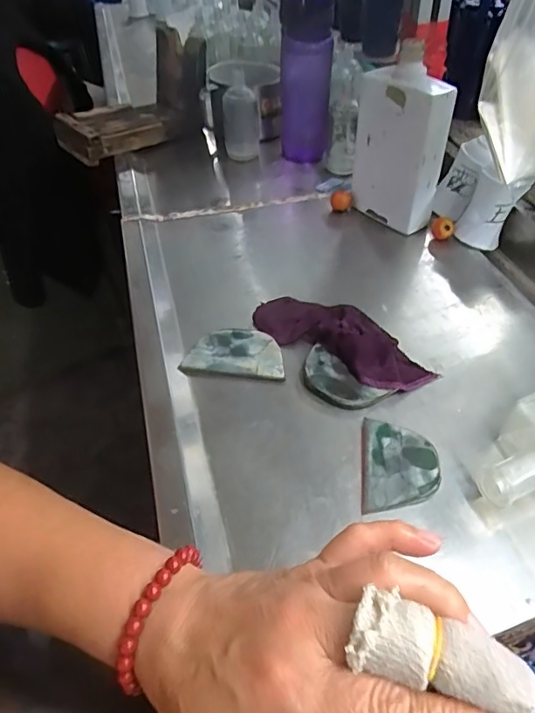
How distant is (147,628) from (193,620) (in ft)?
0.07

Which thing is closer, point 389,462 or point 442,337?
point 389,462

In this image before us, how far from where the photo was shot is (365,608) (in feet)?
0.62

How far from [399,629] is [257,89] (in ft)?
2.73

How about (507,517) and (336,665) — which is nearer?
(336,665)

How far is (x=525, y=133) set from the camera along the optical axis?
0.42 metres

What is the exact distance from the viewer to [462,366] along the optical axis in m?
0.49

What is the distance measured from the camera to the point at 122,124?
828 millimetres

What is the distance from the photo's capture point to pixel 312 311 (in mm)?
522

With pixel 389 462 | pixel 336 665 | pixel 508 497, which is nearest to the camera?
pixel 336 665

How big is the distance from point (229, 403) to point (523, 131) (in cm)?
34.0

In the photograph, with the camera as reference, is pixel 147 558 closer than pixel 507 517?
Yes

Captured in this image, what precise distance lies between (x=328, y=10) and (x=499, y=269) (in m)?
0.43

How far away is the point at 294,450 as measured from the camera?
0.42 metres

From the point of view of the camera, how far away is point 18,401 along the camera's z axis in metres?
1.28

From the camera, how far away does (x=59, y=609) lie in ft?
0.80

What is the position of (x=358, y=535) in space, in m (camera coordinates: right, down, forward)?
(0.042, 0.081, 0.236)

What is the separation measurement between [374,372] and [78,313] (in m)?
1.21

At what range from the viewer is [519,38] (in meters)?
0.39

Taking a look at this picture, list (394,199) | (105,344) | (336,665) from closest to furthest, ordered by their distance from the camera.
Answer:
(336,665) < (394,199) < (105,344)

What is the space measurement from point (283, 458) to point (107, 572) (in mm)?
188

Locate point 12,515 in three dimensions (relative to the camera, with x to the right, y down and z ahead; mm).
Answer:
(-135, 84, 282)

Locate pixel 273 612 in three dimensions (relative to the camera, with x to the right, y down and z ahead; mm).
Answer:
(3, 100, 205)
